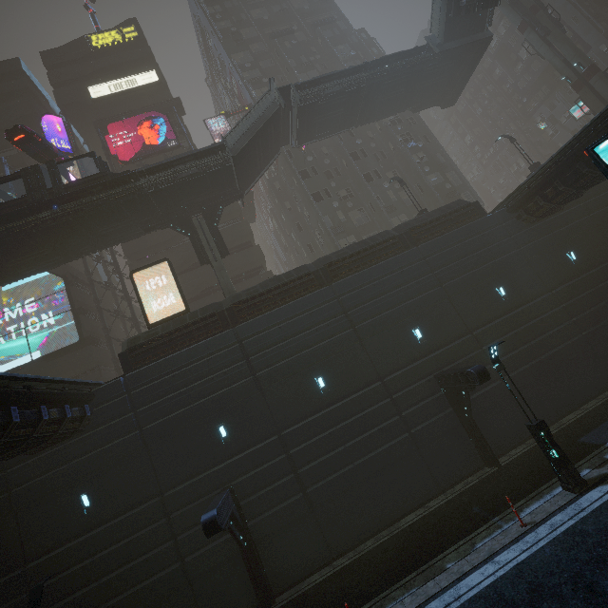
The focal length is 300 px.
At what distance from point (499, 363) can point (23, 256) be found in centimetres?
2826

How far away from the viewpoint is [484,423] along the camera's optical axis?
52.5ft

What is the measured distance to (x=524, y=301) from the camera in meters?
18.2

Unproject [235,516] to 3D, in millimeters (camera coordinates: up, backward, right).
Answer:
(-8954, -12820, -2905)

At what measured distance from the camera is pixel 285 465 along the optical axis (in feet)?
48.2

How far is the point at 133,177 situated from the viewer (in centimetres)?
1956

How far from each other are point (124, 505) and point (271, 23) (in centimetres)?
5403

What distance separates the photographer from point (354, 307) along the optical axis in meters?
17.4

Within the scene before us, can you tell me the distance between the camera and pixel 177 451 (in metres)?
14.8

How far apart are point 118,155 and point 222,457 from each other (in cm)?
3053

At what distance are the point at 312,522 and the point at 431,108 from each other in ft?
273

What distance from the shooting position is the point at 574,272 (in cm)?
1898

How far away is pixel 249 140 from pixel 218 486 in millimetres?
21598

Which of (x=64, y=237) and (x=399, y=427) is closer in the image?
(x=399, y=427)

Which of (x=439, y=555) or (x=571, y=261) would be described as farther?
(x=571, y=261)

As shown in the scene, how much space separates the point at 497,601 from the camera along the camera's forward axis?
8312mm

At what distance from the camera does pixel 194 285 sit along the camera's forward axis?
28.3m

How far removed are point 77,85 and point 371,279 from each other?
41.3m

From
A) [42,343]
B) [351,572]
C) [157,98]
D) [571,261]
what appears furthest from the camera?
[157,98]

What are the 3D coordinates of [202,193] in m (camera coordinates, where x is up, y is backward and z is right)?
(8.20, -22.53, -7.50)

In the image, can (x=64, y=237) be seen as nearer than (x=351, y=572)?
No

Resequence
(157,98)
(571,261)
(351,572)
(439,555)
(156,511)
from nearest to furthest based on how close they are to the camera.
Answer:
(439,555), (351,572), (156,511), (571,261), (157,98)

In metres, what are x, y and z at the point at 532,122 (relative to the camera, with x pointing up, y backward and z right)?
(31.83, -53.19, 39.97)
